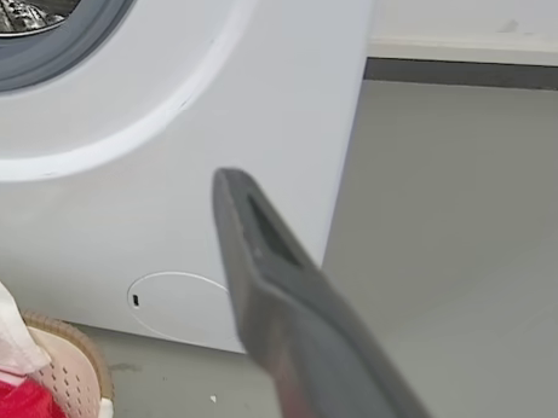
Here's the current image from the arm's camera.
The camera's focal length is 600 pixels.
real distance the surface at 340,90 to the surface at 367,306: 37.3 centimetres
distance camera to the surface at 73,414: 53.9 centimetres
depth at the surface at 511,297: 78.4 centimetres
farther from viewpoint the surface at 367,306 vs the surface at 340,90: the surface at 367,306
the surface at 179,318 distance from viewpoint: 60.4 centimetres
